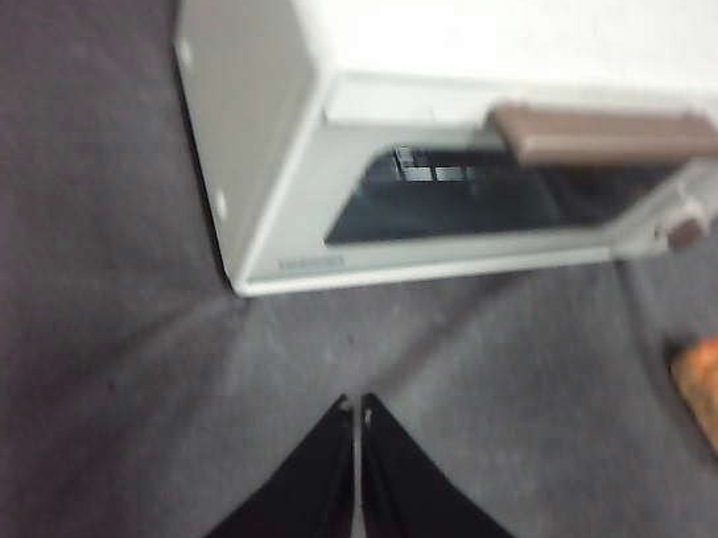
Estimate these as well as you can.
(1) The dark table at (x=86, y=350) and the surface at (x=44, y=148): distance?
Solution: about 14.3 cm
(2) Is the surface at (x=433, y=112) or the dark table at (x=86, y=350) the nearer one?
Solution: the surface at (x=433, y=112)
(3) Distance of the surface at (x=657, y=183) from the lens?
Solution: about 40.1 cm
